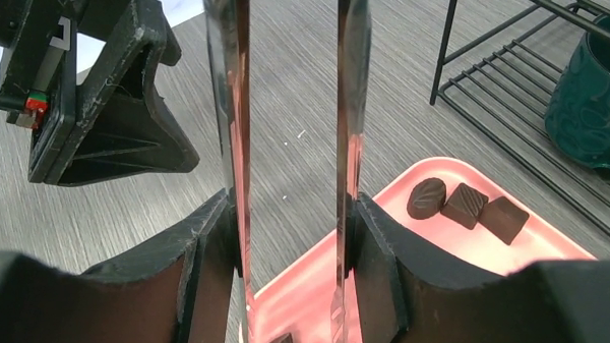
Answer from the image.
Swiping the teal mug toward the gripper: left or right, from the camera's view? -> Left
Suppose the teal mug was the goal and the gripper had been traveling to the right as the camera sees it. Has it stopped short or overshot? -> Stopped short
